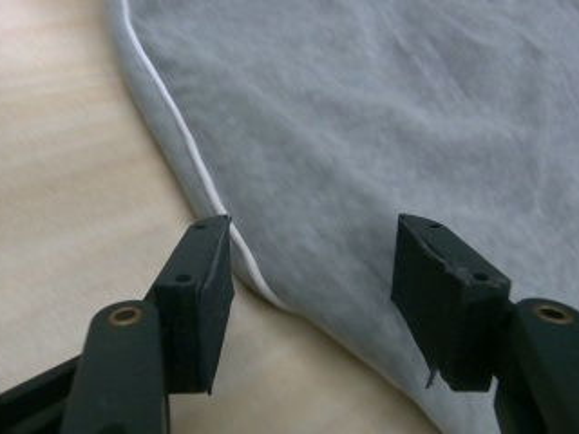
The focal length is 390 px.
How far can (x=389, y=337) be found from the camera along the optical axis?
3.99 inches

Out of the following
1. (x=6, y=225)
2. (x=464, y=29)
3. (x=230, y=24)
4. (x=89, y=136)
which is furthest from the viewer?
(x=464, y=29)

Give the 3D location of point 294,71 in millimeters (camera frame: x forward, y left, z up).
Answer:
(164, -2, 61)

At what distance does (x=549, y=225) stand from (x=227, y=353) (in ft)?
0.481

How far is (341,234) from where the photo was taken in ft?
0.387

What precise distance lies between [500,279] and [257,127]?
0.090 metres

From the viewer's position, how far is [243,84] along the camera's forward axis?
5.69 inches

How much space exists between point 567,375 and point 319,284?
5.9 cm

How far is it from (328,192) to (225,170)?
0.109 feet

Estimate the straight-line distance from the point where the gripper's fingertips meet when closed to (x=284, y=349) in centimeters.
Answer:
3.3

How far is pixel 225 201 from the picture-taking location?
0.374 feet

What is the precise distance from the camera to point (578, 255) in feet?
0.547

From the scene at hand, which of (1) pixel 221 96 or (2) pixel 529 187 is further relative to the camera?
(2) pixel 529 187

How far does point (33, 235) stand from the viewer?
4.33 inches

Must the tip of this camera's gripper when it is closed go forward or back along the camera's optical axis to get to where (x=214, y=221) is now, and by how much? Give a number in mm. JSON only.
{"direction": "back", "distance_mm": 21}

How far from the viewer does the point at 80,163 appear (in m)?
0.124

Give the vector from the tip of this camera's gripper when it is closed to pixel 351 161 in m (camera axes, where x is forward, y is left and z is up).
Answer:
(0.031, -0.015, 0.028)

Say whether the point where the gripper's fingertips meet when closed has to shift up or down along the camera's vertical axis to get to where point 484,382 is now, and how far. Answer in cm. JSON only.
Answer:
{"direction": "down", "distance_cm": 2.4}

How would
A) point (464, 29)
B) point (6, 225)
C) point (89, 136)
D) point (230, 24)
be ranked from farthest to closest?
point (464, 29)
point (230, 24)
point (89, 136)
point (6, 225)

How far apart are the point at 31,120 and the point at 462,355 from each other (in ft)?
0.459

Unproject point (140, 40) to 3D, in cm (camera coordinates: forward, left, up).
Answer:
(14.3, 5.5, 6.5)

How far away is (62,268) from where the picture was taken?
0.108 metres

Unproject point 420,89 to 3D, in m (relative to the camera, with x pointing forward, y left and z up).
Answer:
(0.184, -0.061, 0.060)

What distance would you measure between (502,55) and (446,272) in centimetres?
18.9

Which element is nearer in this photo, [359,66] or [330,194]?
[330,194]

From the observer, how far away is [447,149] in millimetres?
169
